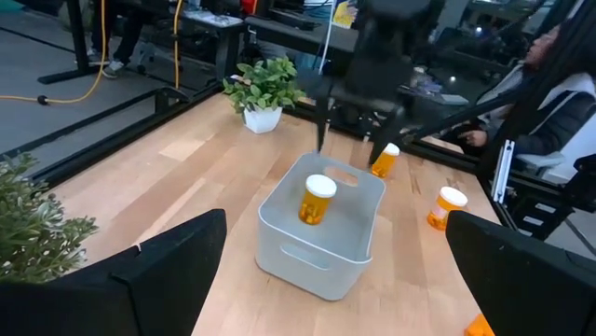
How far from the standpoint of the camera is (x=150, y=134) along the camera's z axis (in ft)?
1.849

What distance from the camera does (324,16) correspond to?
1288 millimetres

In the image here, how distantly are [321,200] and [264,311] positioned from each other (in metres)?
0.166

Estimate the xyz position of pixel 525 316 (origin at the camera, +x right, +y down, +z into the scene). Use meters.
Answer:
(0.054, 0.035, 0.072)

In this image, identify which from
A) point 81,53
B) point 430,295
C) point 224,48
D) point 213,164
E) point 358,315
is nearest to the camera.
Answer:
point 358,315

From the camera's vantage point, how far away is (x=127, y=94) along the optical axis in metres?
2.481

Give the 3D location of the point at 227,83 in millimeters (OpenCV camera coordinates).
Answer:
(-158, -188, 650)

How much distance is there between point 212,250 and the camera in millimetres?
96

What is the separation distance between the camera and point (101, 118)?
2100 mm

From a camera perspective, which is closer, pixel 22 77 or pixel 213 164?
pixel 213 164

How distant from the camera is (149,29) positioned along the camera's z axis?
110.96 inches

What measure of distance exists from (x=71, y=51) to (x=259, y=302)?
3634mm

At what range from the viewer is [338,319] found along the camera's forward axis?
0.347m

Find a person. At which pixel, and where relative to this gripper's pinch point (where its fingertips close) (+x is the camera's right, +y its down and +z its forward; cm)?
(549,84), offset (50.7, -19.8, 50.9)

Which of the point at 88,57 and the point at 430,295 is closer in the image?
the point at 430,295

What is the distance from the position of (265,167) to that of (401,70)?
32.1 centimetres

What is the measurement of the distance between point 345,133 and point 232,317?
0.565 m

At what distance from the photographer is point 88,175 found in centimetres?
43.7
